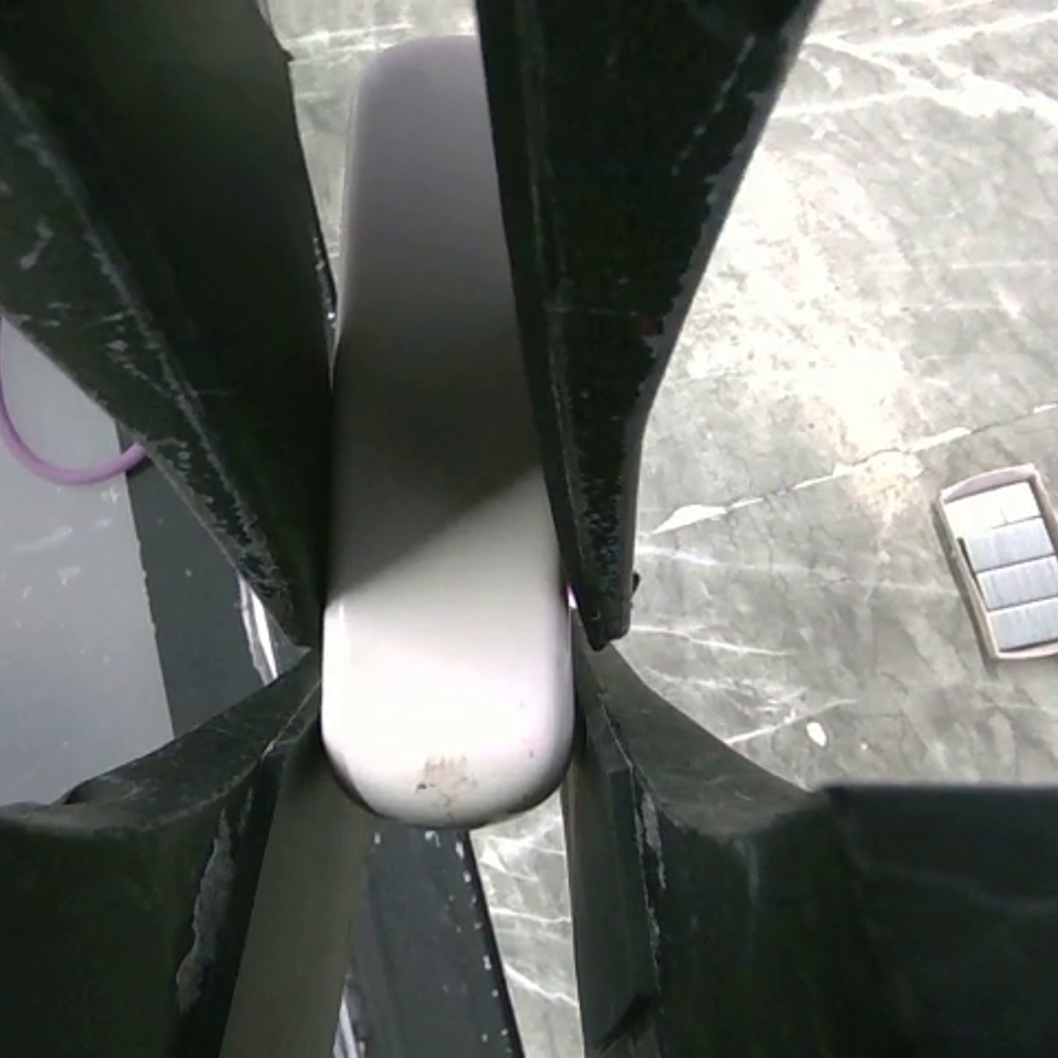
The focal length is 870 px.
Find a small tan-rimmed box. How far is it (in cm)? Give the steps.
Position in the image: (964, 578)
Edges: (979, 473), (1046, 656)
Size in the image = sqrt((1046 - 979)**2 + (656 - 473)**2) = 195 px
Actual size ~ 6.1 cm
Distance from the camera = focal length * actual size / size in the image = 870 * 6.1 / 195 = 27.2 cm
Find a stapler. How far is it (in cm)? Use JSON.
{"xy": [448, 554], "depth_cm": 9.5}
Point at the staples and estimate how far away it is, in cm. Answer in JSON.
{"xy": [1015, 563], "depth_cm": 27.7}
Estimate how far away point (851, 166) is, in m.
0.32
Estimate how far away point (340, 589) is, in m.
0.10
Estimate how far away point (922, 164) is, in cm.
31.2
